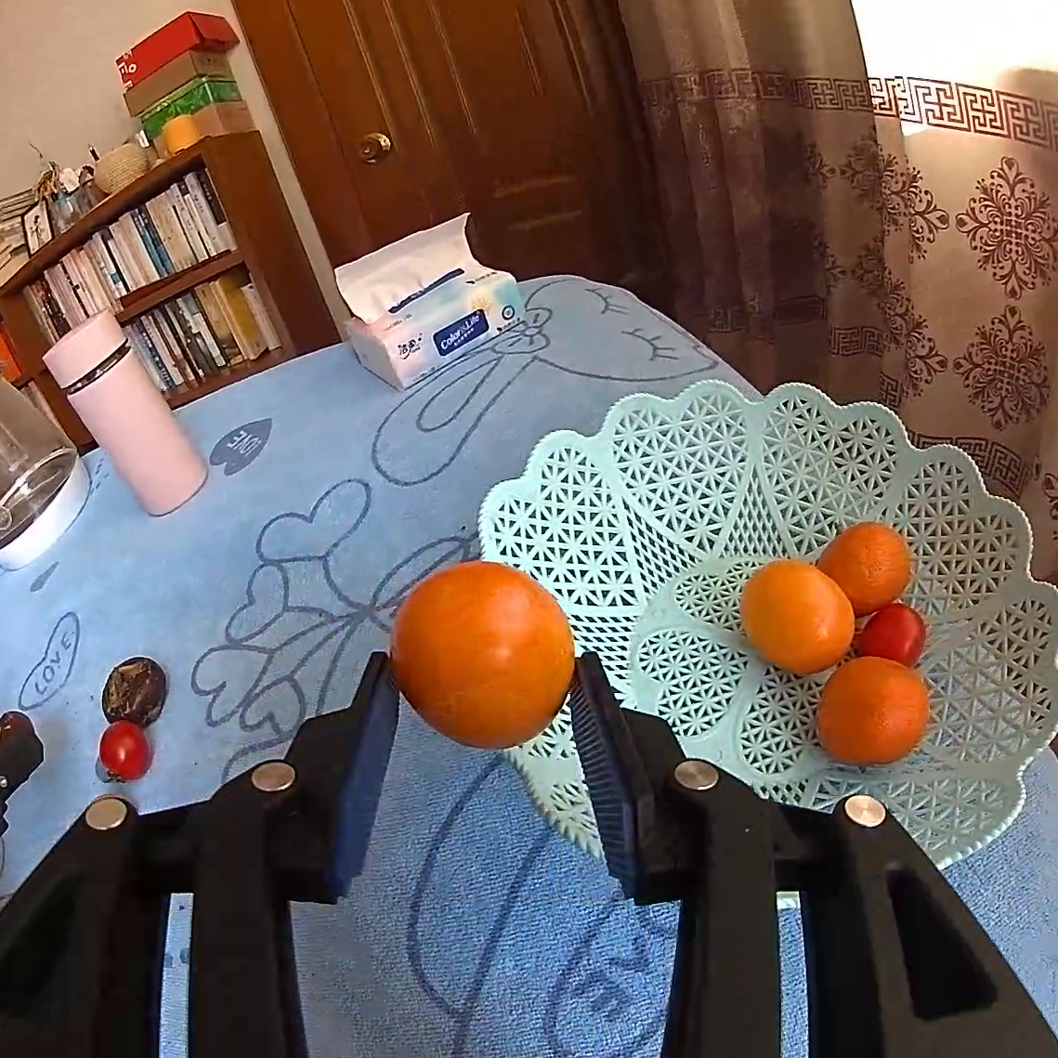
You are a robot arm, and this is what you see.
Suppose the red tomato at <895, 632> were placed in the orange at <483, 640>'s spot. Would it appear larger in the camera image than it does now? yes
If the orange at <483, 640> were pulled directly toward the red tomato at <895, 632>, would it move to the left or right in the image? right
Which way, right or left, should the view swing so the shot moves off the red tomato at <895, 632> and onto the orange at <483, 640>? left
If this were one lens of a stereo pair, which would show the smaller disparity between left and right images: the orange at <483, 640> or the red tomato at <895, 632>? the red tomato
